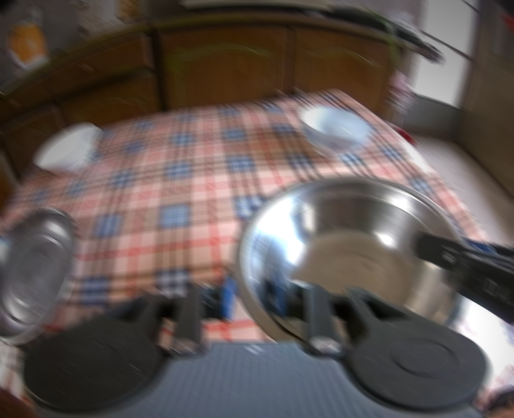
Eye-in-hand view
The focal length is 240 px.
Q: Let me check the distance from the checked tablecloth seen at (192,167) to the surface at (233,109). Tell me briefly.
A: My estimate is 227 mm.
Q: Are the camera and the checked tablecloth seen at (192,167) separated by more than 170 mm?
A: yes
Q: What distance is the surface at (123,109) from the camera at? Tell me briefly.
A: Looks like 613 mm.
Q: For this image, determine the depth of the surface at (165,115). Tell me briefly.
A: Around 515 mm.
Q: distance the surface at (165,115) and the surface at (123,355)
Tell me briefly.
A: Straight line: 578 mm.
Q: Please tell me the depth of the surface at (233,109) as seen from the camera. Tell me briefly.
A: Roughly 510 mm from the viewpoint.
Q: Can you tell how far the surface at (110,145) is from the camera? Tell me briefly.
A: It's roughly 427 mm from the lens.
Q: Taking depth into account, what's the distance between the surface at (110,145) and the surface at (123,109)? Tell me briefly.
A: It comes to 281 mm.
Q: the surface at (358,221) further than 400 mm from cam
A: no
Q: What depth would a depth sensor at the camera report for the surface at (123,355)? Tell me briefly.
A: That's 49 mm.
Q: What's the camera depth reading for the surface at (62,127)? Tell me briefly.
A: Maybe 575 mm.
